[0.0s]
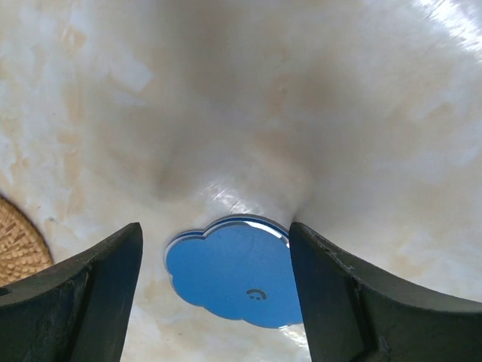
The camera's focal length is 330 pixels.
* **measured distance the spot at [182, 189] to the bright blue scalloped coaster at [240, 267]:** 52 millimetres
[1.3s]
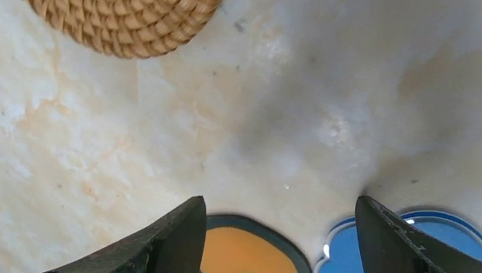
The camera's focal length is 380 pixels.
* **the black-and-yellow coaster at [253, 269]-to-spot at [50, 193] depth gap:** 56 millimetres
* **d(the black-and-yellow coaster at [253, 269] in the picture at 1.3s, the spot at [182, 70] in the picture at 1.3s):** 117 millimetres
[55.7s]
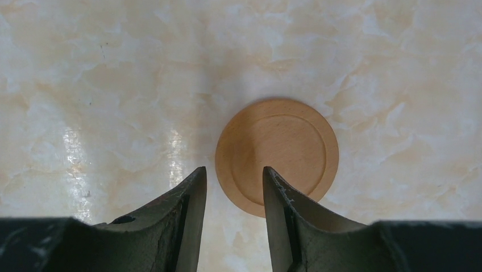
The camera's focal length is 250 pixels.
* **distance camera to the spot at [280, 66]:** 172 millimetres
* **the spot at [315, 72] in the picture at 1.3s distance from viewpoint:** 122 millimetres
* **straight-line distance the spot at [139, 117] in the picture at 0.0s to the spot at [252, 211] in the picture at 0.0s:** 65 millimetres
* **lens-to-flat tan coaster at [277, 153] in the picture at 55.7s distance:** 179 millimetres
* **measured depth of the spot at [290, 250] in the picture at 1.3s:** 181 millimetres
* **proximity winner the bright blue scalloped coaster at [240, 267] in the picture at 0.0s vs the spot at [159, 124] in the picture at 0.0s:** the spot at [159, 124] in the picture at 0.0s
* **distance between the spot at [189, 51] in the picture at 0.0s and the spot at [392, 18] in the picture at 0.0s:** 68 millimetres
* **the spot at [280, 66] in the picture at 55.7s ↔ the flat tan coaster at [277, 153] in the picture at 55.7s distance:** 62 millimetres
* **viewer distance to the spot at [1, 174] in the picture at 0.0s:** 168 millimetres
